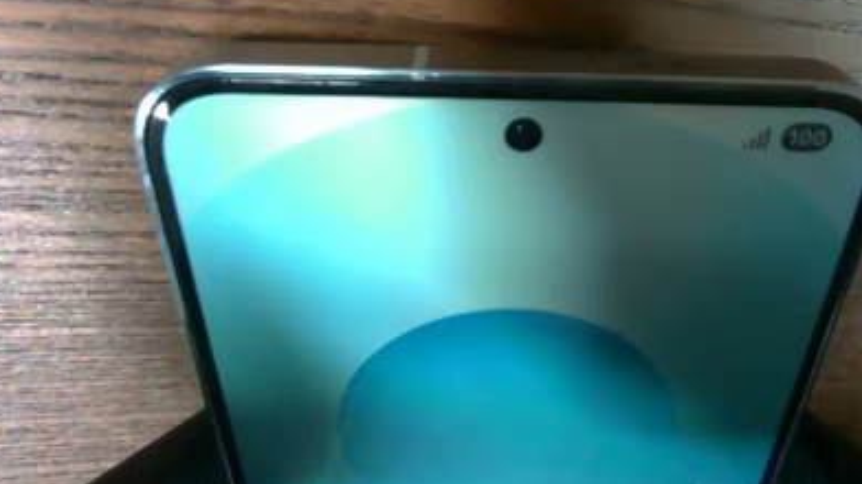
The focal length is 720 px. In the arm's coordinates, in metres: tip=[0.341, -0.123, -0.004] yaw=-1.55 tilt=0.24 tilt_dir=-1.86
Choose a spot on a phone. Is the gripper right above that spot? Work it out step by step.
Phone: pixel (515, 262)
Where the gripper would land: (506, 442)
Error right in the image: about 0.000 m
Error up in the image: about 0.034 m
Image right, in the arm's axes = (cos(yaw), sin(yaw)) = (cos(-1.55), sin(-1.55)) = (0.021, -1.000)
Image up, in the arm's axes = (-sin(yaw), cos(yaw)) = (1.000, 0.021)
Move = error right * image right + error up * image up = 0.000 * (0.021, -1.000) + 0.034 * (1.000, 0.021) = (0.034, 0.001) m
New position = tip + move = (0.341, -0.123) + (0.034, 0.001) = (0.375, -0.122) m
Length of the move = sqrt(0.034^2 + 0.001^2) = 0.034 m
Lined up (within 0.02 m)? 0.034 >= 0.02, so no
